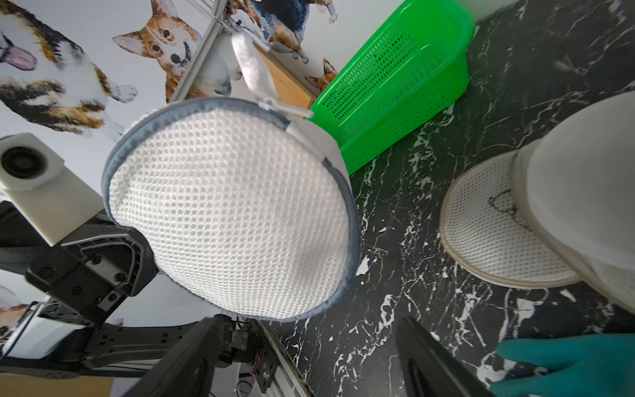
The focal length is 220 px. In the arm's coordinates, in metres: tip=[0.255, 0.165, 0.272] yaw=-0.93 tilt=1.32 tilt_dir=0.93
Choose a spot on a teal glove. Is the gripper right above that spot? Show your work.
Teal glove: pixel (565, 356)
Where the gripper would land: (504, 379)
Offset right in the image ≈ 0.056 m
Offset up in the image ≈ 0.011 m
Image right, in the arm's axes = (cos(yaw), sin(yaw)) = (cos(-0.93), sin(-0.93)) = (0.598, -0.802)
Image up, in the arm's axes = (-sin(yaw), cos(yaw)) = (0.802, 0.598)
Move = offset right × image right + offset up × image up = 0.056 × (0.598, -0.802) + 0.011 × (0.802, 0.598) = (0.042, -0.038) m
Target = tip + move = (0.255, 0.165) + (0.042, -0.038) = (0.297, 0.127) m
Distance to move = √(0.042² + (-0.038)²) = 0.057 m
Lined up (within 0.02 m)? 0.057 ≥ 0.02, so no
